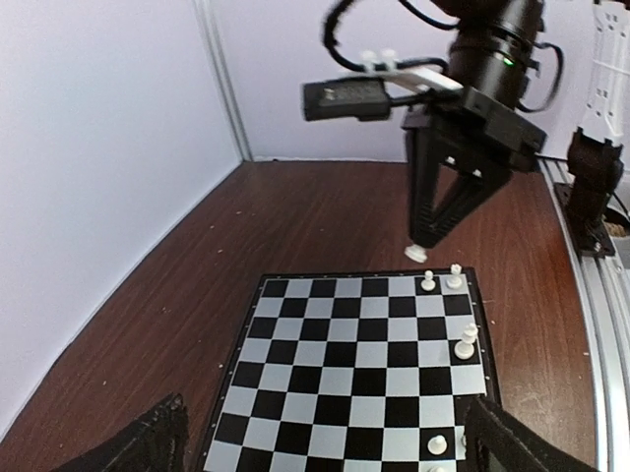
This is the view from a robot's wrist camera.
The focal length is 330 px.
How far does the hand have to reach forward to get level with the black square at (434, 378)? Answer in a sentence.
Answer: Measured along the approach axis, the fingertips are short of the black square at (434, 378) by 14.8 cm.
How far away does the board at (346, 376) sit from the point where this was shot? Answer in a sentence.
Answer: The board at (346, 376) sits 30.9 cm from the camera.
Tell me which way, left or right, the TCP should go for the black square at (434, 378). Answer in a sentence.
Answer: The side of the gripper that the black square at (434, 378) is on is the right.
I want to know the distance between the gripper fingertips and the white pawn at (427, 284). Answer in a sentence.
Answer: The Euclidean distance from the gripper fingertips to the white pawn at (427, 284) is 30.8 cm.
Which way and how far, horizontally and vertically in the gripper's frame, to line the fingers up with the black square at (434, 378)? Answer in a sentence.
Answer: Aligning the claw with the black square at (434, 378) in the tool frame takes 10.3 cm right and 14.7 cm down.
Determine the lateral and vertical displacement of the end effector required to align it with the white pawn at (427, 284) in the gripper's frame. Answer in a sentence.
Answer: The alignment correction needed for the white pawn at (427, 284) in the tool frame is 11.8 cm right and 11.1 cm down.
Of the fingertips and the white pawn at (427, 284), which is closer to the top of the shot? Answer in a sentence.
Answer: The white pawn at (427, 284) is nearer the top of the shot than the fingertips.
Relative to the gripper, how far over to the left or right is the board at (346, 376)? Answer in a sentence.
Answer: The lateral move that lines the hand up with the board at (346, 376) is 1.9 cm right.
